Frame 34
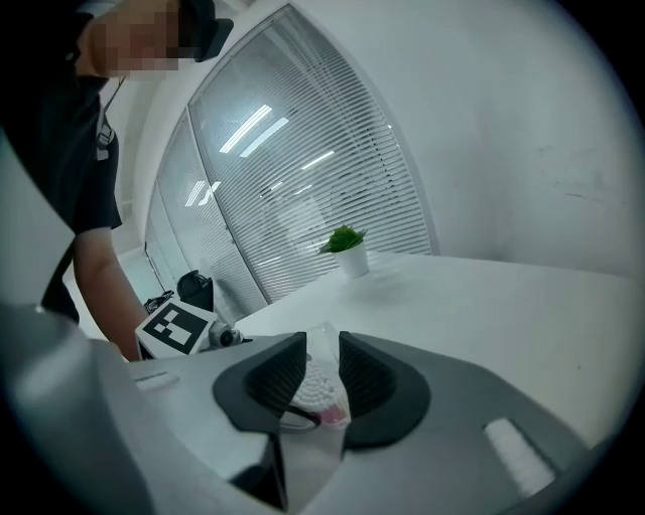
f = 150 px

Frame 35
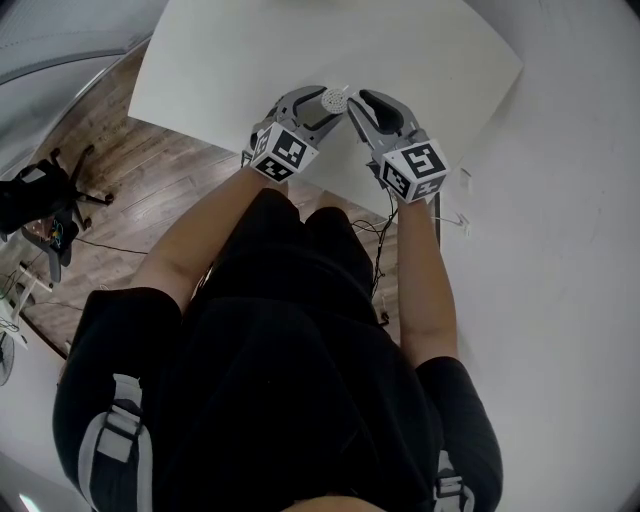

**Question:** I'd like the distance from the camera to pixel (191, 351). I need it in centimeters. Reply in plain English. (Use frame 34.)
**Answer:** Looking through the camera, pixel (191, 351) is about 10.6 cm away.

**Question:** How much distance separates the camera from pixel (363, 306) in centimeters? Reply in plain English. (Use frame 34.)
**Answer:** From where the picture was taken, pixel (363, 306) is about 32.2 cm away.

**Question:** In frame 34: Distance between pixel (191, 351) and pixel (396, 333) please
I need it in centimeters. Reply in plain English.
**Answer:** Measured point to point, pixel (191, 351) and pixel (396, 333) are 27.7 cm apart.

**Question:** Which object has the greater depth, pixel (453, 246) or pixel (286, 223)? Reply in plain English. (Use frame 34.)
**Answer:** In terms of distance to the camera, between pixel (453, 246) and pixel (286, 223) the larger belongs to pixel (286, 223).

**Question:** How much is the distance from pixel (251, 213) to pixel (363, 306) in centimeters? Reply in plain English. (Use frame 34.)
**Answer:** The 3D distance between pixel (251, 213) and pixel (363, 306) comes to 84.7 cm.

